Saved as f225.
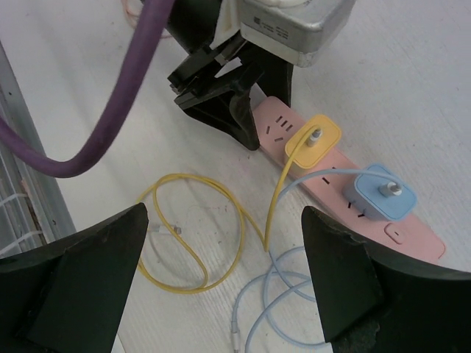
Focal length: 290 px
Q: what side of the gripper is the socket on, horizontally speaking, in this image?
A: Right.
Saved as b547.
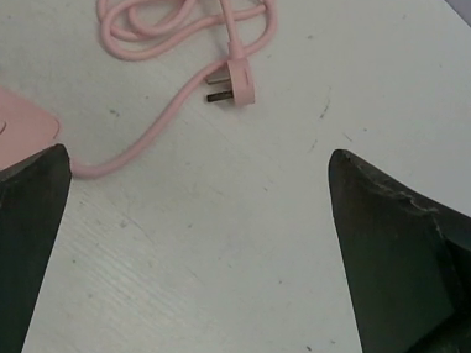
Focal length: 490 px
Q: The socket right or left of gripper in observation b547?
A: Left.
